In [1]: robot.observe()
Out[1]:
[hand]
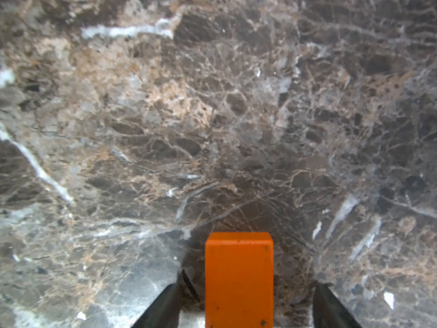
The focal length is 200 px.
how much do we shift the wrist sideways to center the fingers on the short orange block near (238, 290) left: 0.3 cm
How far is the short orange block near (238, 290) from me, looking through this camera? 8.3 cm
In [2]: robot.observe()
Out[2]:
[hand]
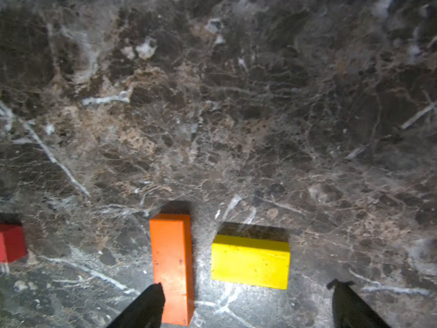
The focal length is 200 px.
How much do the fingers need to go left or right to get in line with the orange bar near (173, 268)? left: 5.9 cm
